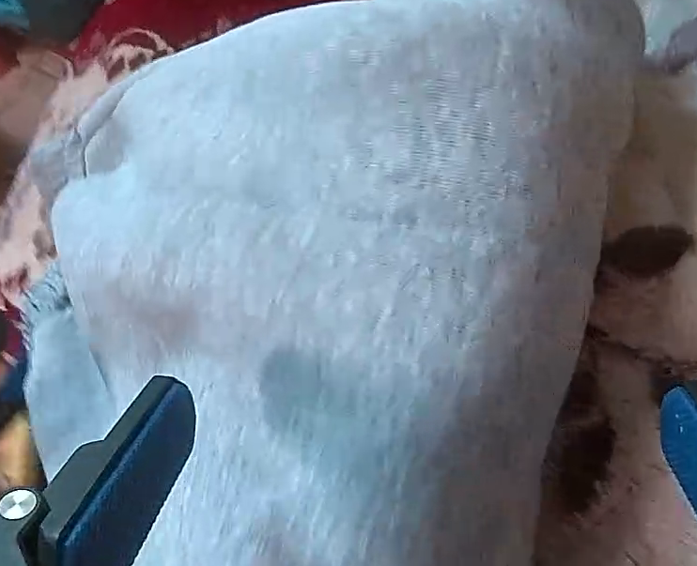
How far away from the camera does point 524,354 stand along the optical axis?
0.374ft

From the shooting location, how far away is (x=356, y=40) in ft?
0.430

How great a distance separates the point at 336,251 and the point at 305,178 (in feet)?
0.070

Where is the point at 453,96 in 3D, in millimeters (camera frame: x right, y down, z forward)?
(22, -41, 120)

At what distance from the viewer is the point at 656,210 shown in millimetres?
157

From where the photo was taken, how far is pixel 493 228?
0.113 m

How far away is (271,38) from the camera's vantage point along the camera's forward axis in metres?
0.153

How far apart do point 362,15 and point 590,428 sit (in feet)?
0.425

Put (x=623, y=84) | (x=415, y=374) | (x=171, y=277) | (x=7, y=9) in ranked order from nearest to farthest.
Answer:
(x=415, y=374)
(x=623, y=84)
(x=171, y=277)
(x=7, y=9)

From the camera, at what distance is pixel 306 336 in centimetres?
12.5

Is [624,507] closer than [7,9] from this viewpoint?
Yes

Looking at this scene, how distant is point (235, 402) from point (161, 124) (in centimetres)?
10.3

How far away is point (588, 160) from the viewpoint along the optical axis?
0.122 m

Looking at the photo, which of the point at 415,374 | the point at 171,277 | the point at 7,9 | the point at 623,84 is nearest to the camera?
the point at 415,374

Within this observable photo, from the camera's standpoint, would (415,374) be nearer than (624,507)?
Yes

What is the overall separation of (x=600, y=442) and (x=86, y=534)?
0.133m

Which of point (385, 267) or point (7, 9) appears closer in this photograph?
point (385, 267)

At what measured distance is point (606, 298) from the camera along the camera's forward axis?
0.161 metres

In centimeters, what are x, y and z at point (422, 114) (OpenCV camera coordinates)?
(1.6, -3.7, 12.2)

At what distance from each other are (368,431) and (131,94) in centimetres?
17.9

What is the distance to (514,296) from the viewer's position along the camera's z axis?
112 millimetres

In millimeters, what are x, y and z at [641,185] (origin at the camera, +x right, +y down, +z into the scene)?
(92, -29, 164)

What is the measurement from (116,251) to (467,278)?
0.119m
